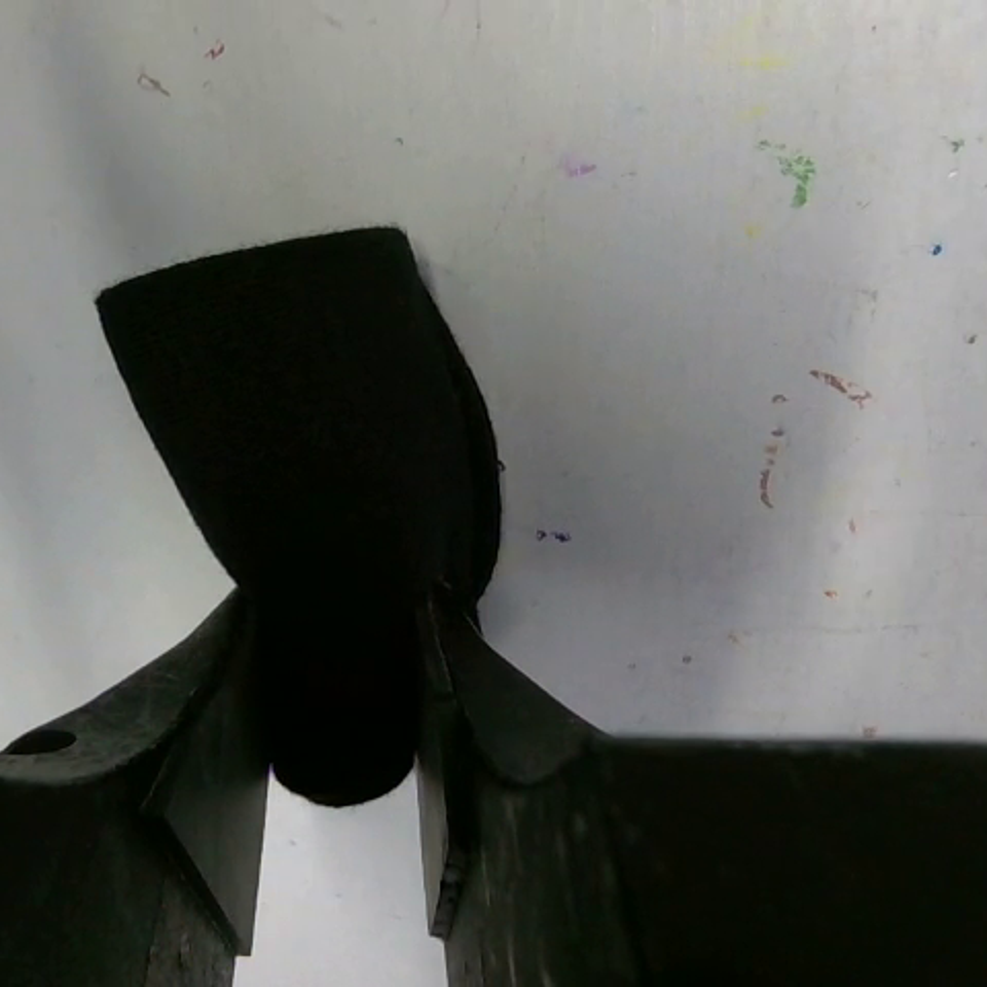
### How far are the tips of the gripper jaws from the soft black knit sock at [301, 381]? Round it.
About 4 centimeters from the soft black knit sock at [301, 381].

